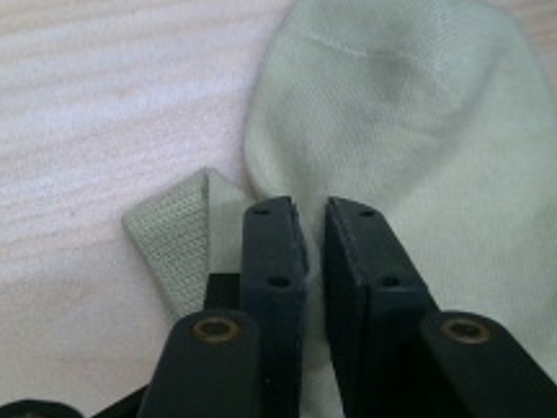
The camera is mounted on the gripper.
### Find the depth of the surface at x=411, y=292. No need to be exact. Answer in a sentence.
The surface at x=411, y=292 appears at a camera distance of 8 centimeters.

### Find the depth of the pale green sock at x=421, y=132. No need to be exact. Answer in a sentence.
The pale green sock at x=421, y=132 appears at a camera distance of 11 centimeters.

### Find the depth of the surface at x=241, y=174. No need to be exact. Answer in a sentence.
The surface at x=241, y=174 appears at a camera distance of 12 centimeters.

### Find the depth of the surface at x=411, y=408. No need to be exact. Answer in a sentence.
The surface at x=411, y=408 appears at a camera distance of 8 centimeters.

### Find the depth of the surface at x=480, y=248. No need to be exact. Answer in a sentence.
The surface at x=480, y=248 appears at a camera distance of 11 centimeters.

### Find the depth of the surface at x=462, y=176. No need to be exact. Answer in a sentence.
The surface at x=462, y=176 appears at a camera distance of 11 centimeters.

